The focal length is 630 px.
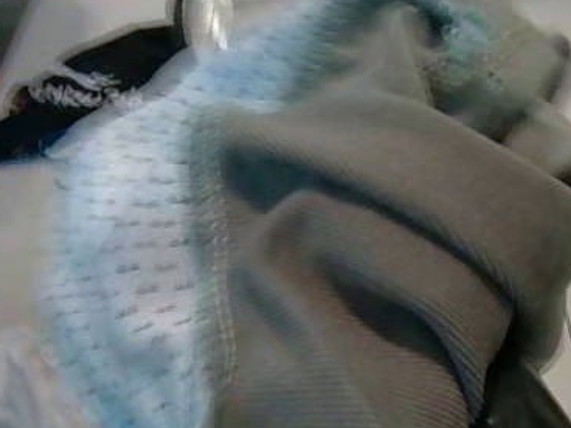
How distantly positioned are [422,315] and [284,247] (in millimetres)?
26

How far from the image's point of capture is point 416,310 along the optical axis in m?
0.076

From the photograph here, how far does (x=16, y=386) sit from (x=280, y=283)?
0.889m

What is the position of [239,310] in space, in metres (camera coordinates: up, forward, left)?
(-0.014, 0.090, 0.006)

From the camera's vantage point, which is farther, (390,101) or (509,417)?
(390,101)

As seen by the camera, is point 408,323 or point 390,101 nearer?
point 408,323

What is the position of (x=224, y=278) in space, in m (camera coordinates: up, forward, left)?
(-0.011, 0.112, 0.011)

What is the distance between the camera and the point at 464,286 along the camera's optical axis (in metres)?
0.077

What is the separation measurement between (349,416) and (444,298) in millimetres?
18

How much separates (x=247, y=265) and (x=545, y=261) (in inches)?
1.69

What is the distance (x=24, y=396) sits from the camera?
86.8cm

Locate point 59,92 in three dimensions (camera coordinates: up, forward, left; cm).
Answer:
(22.3, 122.1, 41.0)

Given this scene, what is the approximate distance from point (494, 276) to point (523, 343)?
1.2cm

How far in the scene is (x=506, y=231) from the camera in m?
0.081

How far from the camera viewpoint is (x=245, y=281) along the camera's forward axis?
0.305ft

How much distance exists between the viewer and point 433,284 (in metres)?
0.077

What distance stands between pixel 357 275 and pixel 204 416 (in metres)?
0.028

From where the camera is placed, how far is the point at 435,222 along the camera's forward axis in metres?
0.080

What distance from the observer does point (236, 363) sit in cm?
8.5

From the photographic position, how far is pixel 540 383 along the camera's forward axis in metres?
0.082
